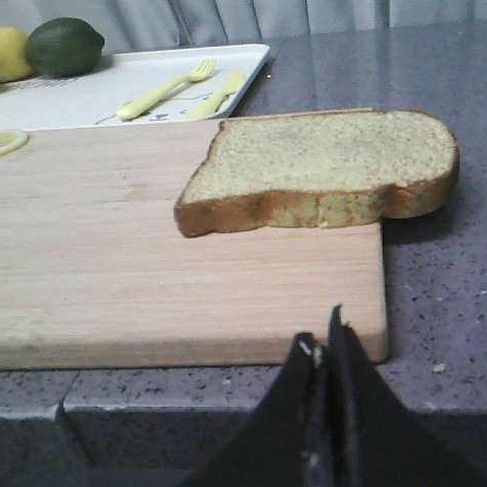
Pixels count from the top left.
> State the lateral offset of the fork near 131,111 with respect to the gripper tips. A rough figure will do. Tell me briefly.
Best guess: 17 centimetres left.
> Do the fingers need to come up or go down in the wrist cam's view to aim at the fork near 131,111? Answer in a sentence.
Shift up.
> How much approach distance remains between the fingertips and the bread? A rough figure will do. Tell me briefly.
16 centimetres.
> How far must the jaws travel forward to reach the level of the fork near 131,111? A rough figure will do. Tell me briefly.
Around 36 centimetres to go.
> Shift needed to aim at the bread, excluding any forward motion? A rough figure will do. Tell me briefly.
Roughly 0 centimetres right and 1 centimetre up.
